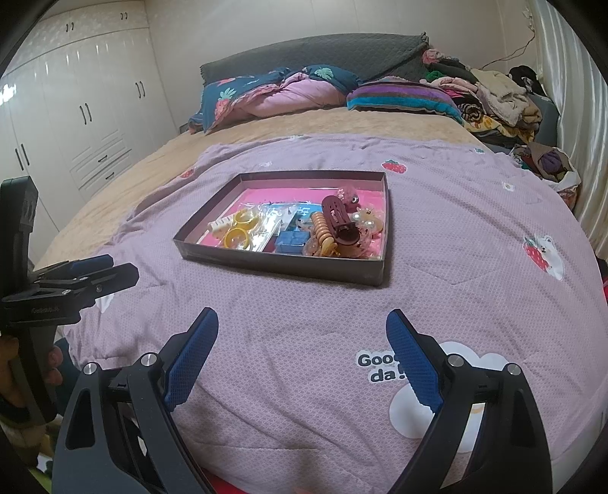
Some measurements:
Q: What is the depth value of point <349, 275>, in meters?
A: About 0.253 m.
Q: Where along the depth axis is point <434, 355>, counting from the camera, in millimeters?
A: Depth: 72 mm.
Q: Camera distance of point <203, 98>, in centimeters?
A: Depth: 119.8 cm.
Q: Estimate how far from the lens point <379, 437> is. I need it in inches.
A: Approximately 5.5 in.
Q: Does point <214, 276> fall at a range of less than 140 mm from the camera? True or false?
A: false
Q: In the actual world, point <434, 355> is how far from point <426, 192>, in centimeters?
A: ~37.0 cm
